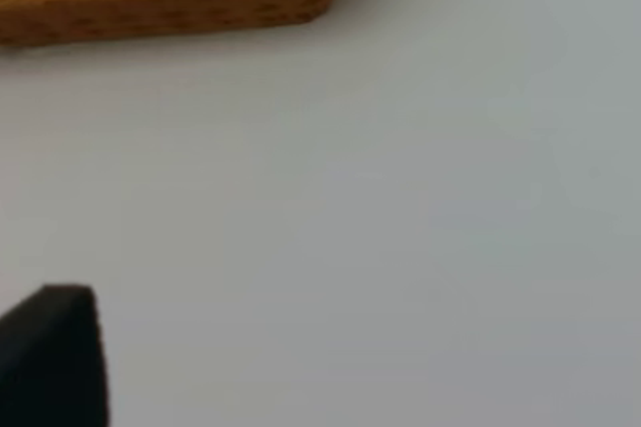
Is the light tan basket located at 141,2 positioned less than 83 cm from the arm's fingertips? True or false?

true

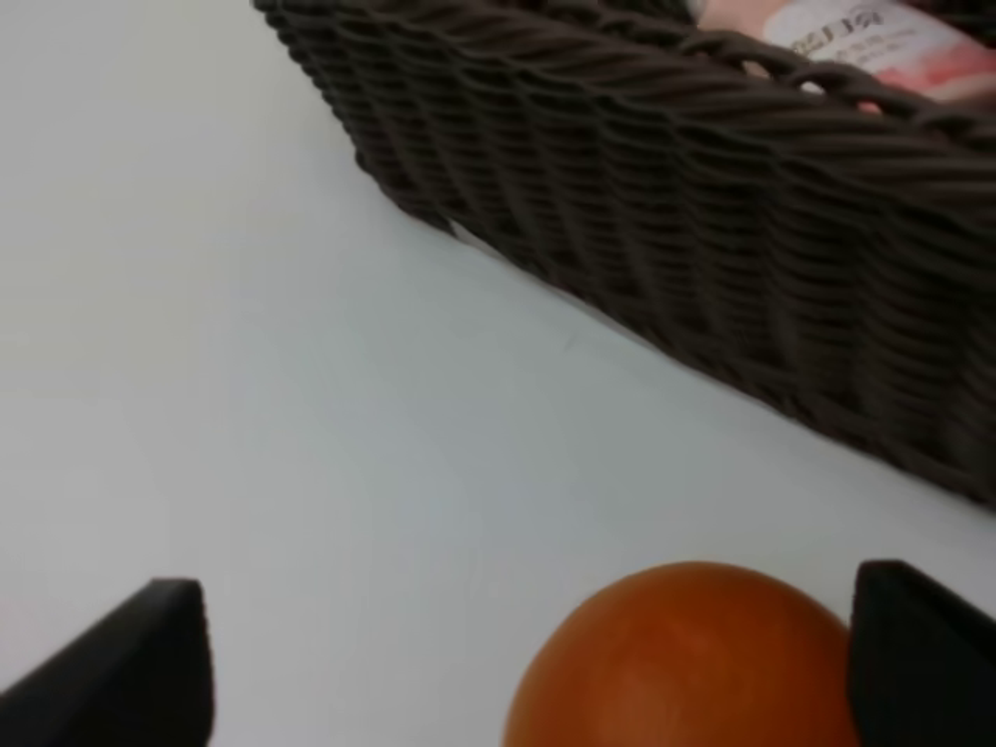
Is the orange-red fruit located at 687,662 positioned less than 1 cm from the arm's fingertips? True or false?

false

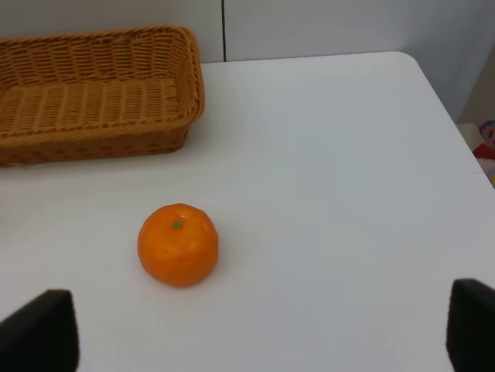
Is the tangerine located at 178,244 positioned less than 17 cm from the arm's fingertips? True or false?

false

